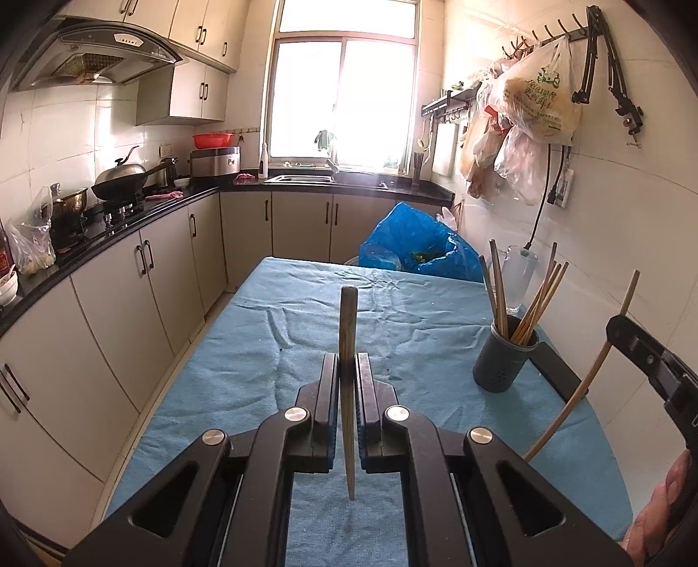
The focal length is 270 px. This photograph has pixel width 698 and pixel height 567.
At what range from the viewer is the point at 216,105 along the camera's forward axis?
4.836ft

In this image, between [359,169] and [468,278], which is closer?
[468,278]

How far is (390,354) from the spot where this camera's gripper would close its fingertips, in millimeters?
311

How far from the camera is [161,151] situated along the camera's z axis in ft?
4.47

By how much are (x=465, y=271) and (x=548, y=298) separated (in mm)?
451

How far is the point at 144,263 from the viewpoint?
875 millimetres

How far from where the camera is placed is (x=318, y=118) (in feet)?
5.90

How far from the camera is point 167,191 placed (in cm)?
124.8

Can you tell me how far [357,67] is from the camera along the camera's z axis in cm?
154.7

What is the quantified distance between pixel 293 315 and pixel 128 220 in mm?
918

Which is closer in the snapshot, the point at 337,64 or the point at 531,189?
the point at 531,189

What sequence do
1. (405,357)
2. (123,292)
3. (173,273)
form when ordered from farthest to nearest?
1. (173,273)
2. (123,292)
3. (405,357)

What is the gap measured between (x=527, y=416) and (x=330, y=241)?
1453 mm

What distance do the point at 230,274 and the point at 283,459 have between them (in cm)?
189.4

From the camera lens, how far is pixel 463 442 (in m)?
0.07

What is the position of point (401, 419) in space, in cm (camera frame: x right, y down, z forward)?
(1.7, 4.0, 7.7)

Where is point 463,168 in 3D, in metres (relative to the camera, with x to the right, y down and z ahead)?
(0.545, -0.575, 1.070)

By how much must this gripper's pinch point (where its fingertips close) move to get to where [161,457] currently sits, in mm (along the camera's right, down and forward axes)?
(-214, 157, 79)

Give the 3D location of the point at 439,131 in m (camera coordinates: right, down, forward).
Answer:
(0.637, -1.099, 1.520)

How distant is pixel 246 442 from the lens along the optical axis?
69 millimetres

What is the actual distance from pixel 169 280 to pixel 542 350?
142.6 cm

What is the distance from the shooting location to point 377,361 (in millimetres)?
408

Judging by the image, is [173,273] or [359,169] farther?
[359,169]

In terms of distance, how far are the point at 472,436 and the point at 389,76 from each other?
2309 mm

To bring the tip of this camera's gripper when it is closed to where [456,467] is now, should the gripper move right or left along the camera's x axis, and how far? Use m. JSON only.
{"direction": "right", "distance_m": 0.033}

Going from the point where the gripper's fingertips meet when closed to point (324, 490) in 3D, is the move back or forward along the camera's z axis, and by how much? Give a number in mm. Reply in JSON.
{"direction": "forward", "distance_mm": 93}

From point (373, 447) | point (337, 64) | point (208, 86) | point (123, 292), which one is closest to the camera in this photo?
point (373, 447)
